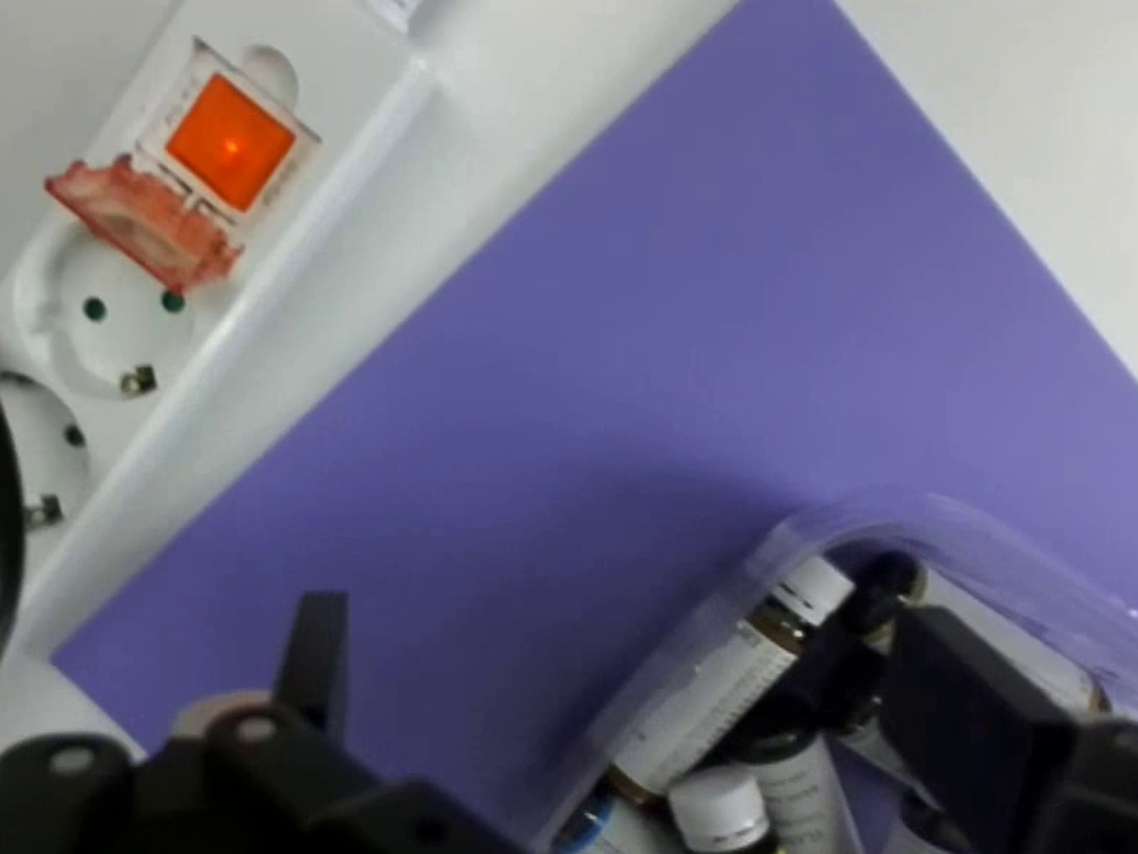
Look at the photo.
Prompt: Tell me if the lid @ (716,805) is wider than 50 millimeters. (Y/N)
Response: N

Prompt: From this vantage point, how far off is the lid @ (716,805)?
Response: 10.1 inches

